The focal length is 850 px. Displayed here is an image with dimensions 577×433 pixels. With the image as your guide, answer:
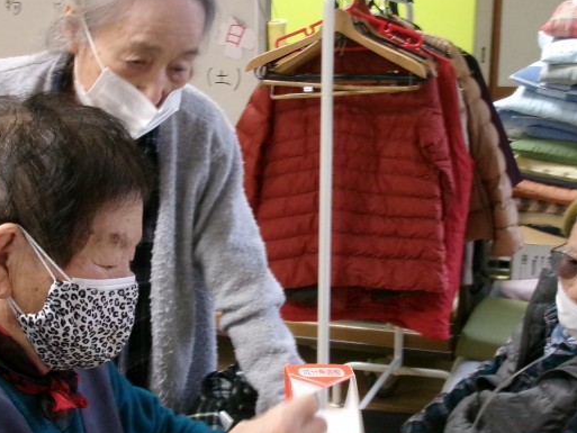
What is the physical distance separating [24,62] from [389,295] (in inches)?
69.4

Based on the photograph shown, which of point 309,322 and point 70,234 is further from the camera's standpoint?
point 309,322

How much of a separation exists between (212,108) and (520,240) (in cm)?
180

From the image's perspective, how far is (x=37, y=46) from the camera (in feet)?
9.86

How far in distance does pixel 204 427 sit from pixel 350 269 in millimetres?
1738

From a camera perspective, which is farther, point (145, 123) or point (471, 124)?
point (471, 124)

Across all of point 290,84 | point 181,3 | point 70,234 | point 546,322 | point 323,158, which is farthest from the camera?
point 290,84

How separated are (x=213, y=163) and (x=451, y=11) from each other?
2.50 metres

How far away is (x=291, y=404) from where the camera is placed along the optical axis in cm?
88

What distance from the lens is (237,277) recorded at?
5.25 feet

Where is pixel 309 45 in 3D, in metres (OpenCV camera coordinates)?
(0.07, -0.55, 2.83)

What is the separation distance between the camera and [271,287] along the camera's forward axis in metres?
1.61

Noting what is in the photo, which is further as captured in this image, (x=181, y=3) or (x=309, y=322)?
(x=309, y=322)

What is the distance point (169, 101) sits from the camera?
156cm

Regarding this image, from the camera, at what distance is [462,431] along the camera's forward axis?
178cm

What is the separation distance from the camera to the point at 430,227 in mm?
2853

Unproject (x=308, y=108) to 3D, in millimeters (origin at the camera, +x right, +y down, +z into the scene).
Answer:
(69, -358, 2897)

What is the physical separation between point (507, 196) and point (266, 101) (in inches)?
36.3

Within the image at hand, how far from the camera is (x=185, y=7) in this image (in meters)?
1.46

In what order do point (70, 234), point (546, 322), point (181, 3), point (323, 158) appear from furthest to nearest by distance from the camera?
point (323, 158) > point (546, 322) > point (181, 3) > point (70, 234)

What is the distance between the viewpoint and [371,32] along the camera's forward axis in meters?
2.81

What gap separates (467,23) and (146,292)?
2682 mm

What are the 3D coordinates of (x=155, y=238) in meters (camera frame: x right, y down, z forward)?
(-0.24, 0.04, 1.57)
